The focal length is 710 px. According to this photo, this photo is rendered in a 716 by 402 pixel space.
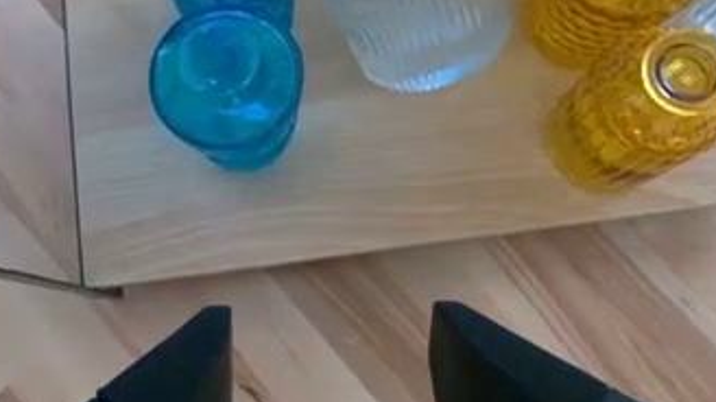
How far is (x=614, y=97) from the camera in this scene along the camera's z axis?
1.048 ft

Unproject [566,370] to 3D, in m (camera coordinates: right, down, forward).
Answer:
(0.023, 0.019, 0.083)

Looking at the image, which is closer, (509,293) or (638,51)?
(638,51)

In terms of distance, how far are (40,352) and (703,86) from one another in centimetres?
37.0

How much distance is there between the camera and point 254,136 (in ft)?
1.019

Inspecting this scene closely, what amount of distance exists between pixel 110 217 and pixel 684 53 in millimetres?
285

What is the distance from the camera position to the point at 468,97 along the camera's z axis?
1.309ft

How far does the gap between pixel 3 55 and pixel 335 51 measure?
22.3 cm

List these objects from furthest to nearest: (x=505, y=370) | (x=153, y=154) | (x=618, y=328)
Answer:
1. (x=618, y=328)
2. (x=153, y=154)
3. (x=505, y=370)

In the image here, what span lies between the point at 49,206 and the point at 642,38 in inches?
13.27

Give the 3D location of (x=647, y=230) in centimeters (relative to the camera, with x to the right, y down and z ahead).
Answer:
(16.5, 1.7, 43.4)

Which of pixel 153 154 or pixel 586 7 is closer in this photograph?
pixel 586 7

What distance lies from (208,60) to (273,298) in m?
0.168

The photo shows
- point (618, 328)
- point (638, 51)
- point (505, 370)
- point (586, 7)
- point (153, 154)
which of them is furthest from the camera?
point (618, 328)

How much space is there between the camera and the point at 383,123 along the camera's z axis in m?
0.395

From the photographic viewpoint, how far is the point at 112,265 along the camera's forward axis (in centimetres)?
37.4

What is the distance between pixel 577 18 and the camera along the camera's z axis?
34.9 centimetres

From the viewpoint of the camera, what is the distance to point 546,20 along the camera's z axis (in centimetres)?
37.5

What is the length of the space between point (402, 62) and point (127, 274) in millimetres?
183

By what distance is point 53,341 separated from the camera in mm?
408

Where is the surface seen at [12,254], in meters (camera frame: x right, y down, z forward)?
(-0.215, 0.033, 0.417)

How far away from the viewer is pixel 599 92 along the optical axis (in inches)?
12.98
